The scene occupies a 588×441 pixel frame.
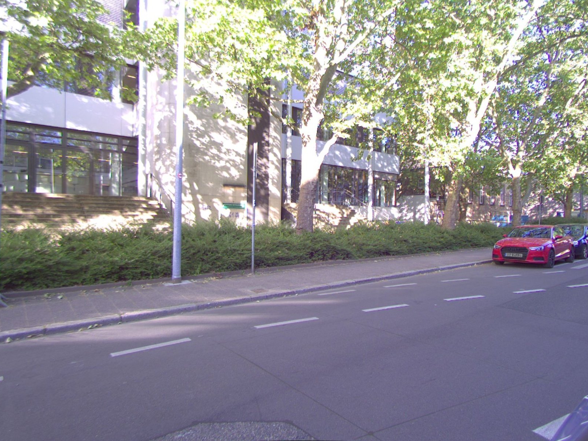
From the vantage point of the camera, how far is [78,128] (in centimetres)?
1819

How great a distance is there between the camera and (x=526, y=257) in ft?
39.6

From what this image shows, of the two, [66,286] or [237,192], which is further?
[237,192]

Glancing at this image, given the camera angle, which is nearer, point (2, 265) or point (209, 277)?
point (2, 265)

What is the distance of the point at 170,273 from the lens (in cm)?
828

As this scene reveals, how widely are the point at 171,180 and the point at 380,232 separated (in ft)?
31.2

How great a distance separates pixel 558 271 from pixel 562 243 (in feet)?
8.05

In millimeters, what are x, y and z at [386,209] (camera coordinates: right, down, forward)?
(8489, -973, 33279)

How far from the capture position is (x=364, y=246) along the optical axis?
1256 cm

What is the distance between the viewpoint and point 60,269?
7.17 metres

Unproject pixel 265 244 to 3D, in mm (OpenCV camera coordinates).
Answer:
(-771, 646, 10103)

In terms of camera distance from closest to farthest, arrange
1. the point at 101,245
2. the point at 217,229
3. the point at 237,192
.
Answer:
the point at 101,245 → the point at 217,229 → the point at 237,192

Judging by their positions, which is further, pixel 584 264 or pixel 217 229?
pixel 584 264

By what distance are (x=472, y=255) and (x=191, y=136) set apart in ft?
42.8

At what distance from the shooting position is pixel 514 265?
40.3ft

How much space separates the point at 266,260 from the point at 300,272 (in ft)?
3.19

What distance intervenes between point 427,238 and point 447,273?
466 centimetres

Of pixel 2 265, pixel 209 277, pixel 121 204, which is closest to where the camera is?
pixel 2 265

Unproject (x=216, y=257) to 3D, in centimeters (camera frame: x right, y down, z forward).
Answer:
(-193, 88, 916)

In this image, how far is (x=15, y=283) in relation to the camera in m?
6.71

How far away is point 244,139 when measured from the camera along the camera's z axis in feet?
60.5

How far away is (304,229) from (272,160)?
348 inches

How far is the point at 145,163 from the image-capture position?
16519 mm
